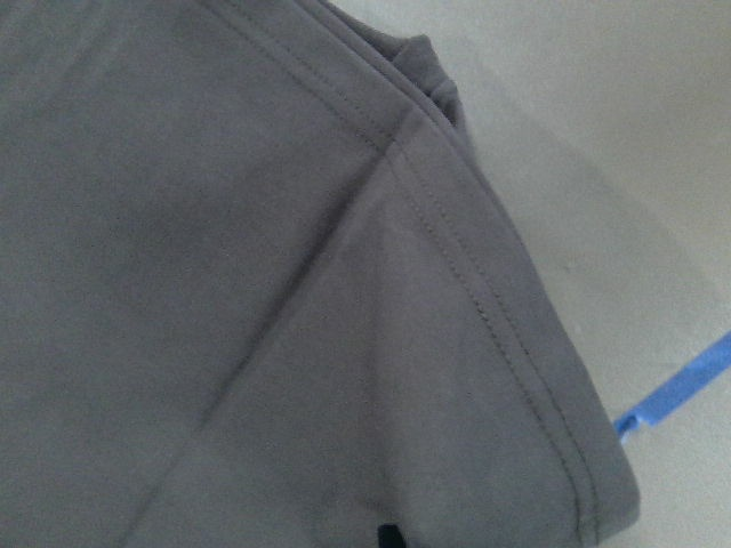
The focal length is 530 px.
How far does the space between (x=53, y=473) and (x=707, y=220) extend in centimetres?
26.7

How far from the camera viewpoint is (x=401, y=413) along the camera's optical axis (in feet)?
0.572

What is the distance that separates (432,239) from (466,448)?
6.8 centimetres

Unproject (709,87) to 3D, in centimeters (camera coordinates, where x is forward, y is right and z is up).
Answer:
(18.2, 11.9, 6.4)

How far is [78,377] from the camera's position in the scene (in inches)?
8.36

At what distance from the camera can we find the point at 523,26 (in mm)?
188

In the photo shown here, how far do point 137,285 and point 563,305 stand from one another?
0.163 meters

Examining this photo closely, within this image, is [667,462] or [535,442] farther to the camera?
[667,462]

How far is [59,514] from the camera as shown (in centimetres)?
21.1

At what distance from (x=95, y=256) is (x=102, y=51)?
79mm

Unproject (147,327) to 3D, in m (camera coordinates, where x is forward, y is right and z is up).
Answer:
(0.208, -0.086, -0.022)

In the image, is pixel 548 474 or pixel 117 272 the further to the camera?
pixel 117 272

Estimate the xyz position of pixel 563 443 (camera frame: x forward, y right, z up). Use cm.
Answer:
(17.1, 6.4, -5.6)

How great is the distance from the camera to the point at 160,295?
0.676 ft

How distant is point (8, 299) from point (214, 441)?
10.0 cm

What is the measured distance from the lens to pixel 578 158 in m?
0.189

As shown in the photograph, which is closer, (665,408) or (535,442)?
(535,442)

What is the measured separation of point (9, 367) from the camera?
21.2 centimetres

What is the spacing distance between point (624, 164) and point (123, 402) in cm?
21.0

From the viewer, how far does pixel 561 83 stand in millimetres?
188

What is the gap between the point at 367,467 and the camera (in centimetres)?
18.3
